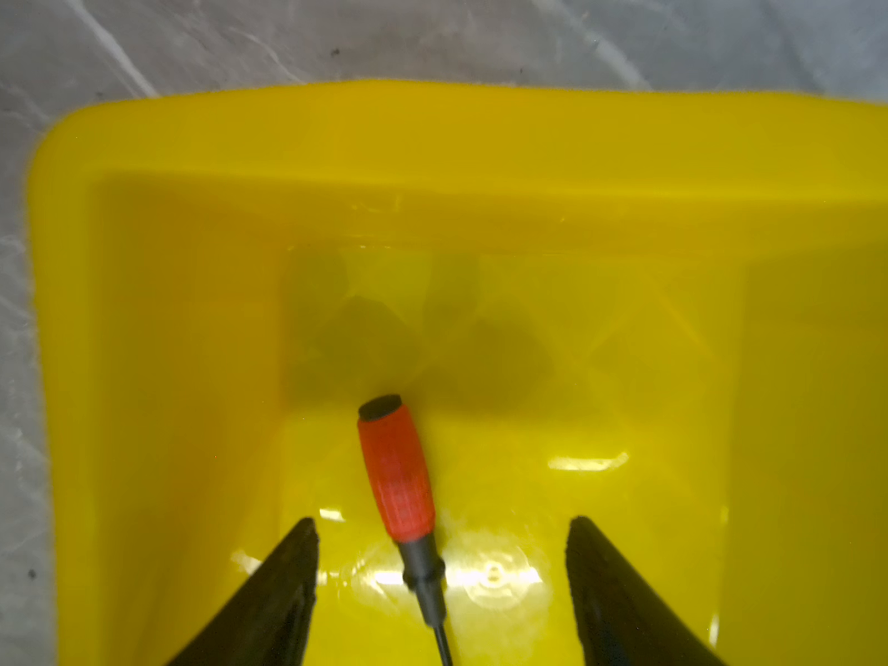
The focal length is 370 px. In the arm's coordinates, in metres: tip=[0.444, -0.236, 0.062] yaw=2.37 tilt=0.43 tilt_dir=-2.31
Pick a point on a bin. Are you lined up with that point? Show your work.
Bin: pixel (329, 115)
Where the gripper would land: (447, 469)
Offset right in the picture ~ -0.019 m
Offset up in the picture ~ 0.085 m
Picture right, in the arm's axes = (cos(yaw), sin(yaw)) = (cos(2.37), sin(2.37)) = (-0.717, 0.697)
Picture up, in the arm's axes = (-sin(yaw), cos(yaw)) = (-0.697, -0.717)
Move = offset right * picture right + offset up * picture up = -0.019 * (-0.717, 0.697) + 0.085 * (-0.697, -0.717) = (-0.046, -0.074) m
Goal = tip + move = (0.444, -0.236) + (-0.046, -0.074) = (0.398, -0.310) m
Length of the move = sqrt((-0.046)**2 + (-0.074)**2) = 0.087 m
Lined up (within 0.02 m)? 0.087 >= 0.02, so no
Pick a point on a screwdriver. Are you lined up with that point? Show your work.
Screwdriver: pixel (397, 469)
Where the gripper would land: (447, 469)
Offset right in the picture ~ -0.015 m
Offset up in the picture ~ 0.009 m
Picture right, in the arm's axes = (cos(yaw), sin(yaw)) = (cos(2.37), sin(2.37)) = (-0.717, 0.697)
Picture up, in the arm's axes = (-sin(yaw), cos(yaw)) = (-0.697, -0.717)
Move = offset right * picture right + offset up * picture up = -0.015 * (-0.717, 0.697) + 0.009 * (-0.697, -0.717) = (0.004, -0.017) m
Goal = tip + move = (0.444, -0.236) + (0.004, -0.017) = (0.448, -0.253) m
Length of the move = sqrt(0.004**2 + (-0.017)**2) = 0.017 m
Lined up (within 0.02 m)? 0.017 < 0.02, so yes
